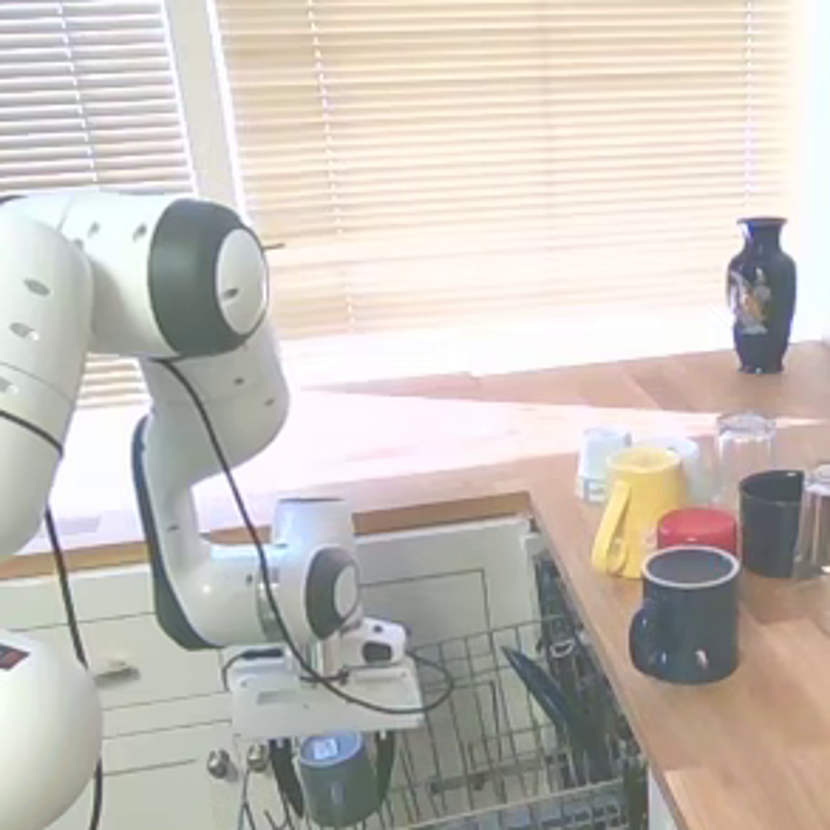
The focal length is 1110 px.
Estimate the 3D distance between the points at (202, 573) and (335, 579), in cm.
12.1
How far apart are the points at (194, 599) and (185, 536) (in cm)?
6.2
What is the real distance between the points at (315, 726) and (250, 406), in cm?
42.5
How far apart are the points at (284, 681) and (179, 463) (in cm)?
32.5
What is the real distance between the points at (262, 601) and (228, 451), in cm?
17.9
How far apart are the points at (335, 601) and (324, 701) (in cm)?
17.0
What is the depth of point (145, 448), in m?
0.92
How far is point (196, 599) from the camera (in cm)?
102.1
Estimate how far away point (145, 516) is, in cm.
96.7
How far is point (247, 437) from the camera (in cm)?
89.0
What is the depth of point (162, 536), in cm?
98.0
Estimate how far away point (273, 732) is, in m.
1.17
